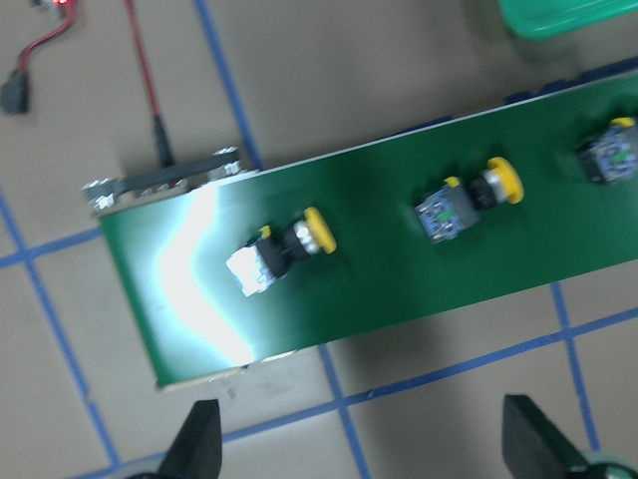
Give the fingertip-relative position of the green tray at (532, 19), gripper frame. I need it in inches. Answer: 6.7 inches right, 8.8 inches up and 10.8 inches forward to get there.
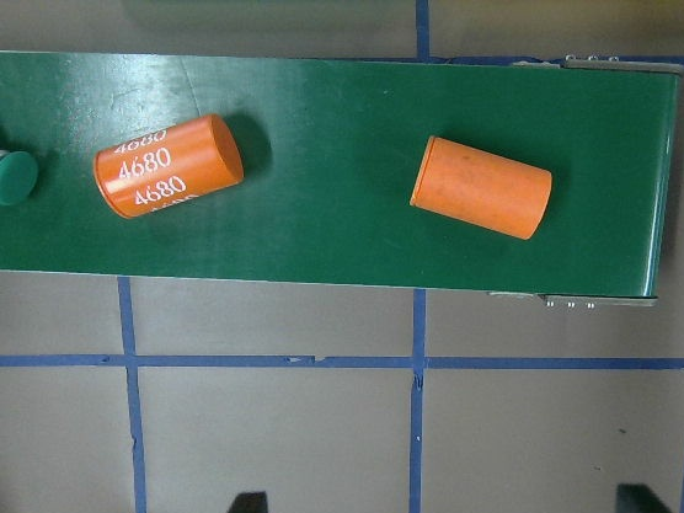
Give the fingertip-relative position of the green button, gripper frame. I need it in inches. Answer: 10.5 inches left, 4.7 inches up and 9.3 inches forward to get there.
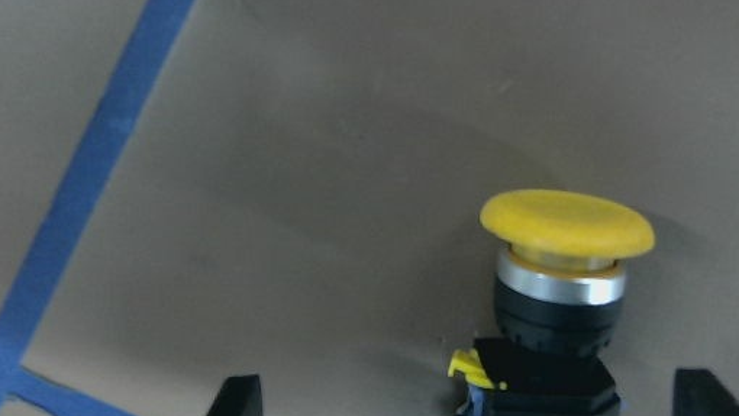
Give the fingertip-relative position of the yellow-capped button at (545, 223), gripper frame. I need it in inches. Answer: 0.6 inches right, 1.7 inches up and 0.6 inches back to get there.
